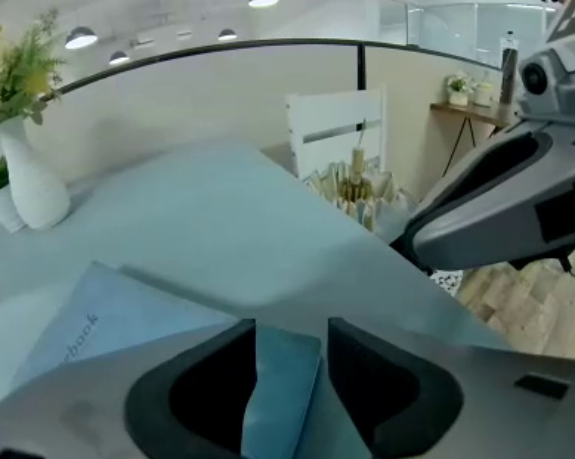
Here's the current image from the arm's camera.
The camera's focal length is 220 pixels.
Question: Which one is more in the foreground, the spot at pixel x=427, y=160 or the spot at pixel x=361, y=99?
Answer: It's the spot at pixel x=361, y=99.

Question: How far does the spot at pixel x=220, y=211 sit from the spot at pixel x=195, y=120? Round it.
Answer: It's about 44 centimeters.

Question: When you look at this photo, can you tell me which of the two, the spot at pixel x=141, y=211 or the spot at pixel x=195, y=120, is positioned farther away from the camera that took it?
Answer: The spot at pixel x=195, y=120 is further away.

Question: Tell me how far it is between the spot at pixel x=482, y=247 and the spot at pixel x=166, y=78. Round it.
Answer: Straight line: 69 centimeters.

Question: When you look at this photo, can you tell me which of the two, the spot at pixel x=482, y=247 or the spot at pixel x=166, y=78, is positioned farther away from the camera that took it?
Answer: The spot at pixel x=166, y=78 lies farther out.

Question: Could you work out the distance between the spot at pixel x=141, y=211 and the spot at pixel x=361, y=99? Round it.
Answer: ~65 centimeters

